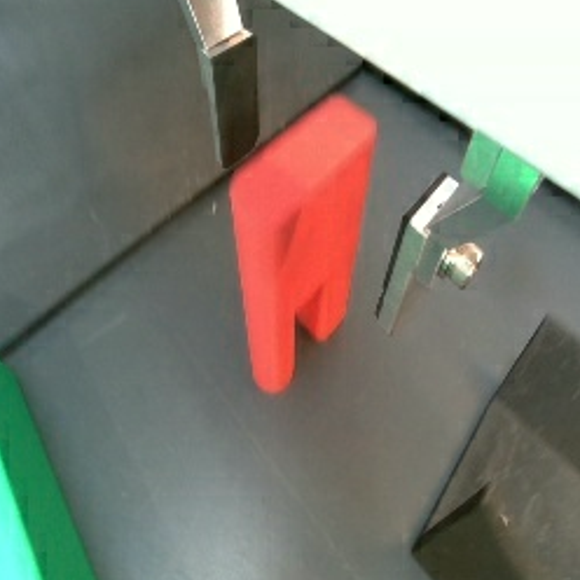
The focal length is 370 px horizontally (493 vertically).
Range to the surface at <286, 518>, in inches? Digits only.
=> 6.8
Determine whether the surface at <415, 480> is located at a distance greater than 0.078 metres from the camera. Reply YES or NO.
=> YES
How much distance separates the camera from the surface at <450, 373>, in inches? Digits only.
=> 8.2
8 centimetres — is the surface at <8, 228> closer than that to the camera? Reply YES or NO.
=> NO
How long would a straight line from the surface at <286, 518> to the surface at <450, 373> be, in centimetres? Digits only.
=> 10.9
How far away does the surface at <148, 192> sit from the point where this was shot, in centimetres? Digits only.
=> 24.3
